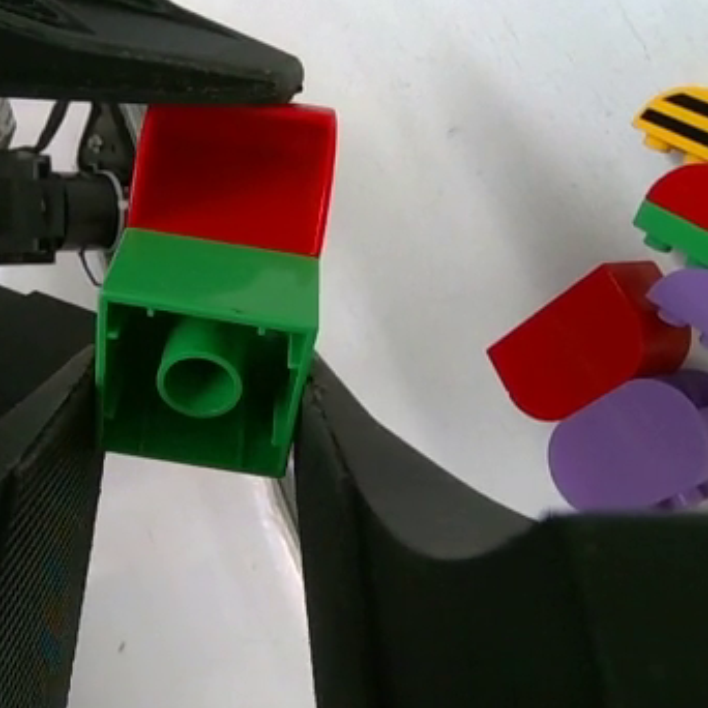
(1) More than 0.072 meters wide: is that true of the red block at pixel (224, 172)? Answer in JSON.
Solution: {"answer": false}
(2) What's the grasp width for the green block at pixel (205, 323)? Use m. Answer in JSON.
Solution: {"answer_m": 0.031}
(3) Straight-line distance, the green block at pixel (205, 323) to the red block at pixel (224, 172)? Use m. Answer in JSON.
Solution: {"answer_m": 0.028}
